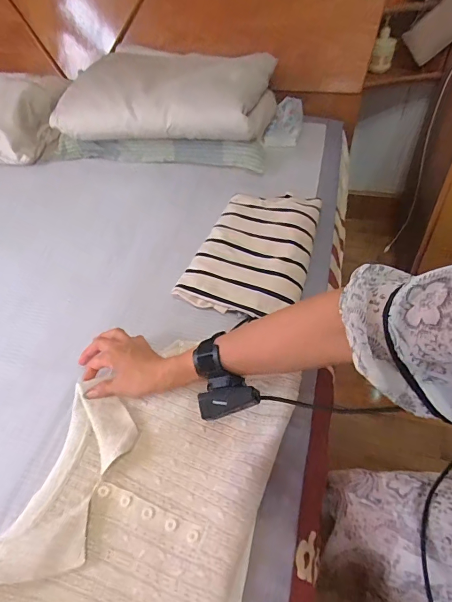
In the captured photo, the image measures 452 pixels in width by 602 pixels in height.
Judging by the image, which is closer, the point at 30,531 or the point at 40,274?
the point at 30,531

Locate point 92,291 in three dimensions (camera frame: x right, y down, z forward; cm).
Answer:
(-25.7, -1.9, 73.9)

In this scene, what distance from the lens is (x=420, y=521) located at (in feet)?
1.458

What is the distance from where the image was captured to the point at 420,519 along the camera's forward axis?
0.446 m

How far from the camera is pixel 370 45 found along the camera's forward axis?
1.187m

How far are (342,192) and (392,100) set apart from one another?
53.2 cm

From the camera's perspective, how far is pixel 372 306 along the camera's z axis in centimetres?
32.7

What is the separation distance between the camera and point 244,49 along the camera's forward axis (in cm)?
122.3

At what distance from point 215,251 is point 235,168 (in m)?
0.336

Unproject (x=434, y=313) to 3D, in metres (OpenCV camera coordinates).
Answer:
(0.158, 0.009, 0.280)

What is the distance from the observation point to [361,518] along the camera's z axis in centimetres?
47.4

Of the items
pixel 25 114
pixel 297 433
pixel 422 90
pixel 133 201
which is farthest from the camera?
pixel 422 90

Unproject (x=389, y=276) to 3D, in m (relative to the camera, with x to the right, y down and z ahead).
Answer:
(0.154, -0.024, 0.347)

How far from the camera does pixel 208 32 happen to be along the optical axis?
114.2 cm

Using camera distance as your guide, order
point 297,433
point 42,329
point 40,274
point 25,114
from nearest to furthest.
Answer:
point 297,433 < point 42,329 < point 40,274 < point 25,114

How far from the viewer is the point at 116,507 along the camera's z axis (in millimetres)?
457

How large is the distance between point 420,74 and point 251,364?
3.773 ft

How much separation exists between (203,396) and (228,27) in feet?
3.728

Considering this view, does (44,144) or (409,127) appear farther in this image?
(409,127)

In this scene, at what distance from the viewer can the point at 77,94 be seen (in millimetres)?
944

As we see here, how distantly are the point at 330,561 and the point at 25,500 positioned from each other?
1.345 ft

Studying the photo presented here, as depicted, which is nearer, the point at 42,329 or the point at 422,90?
the point at 42,329

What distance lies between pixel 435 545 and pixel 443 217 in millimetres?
1020
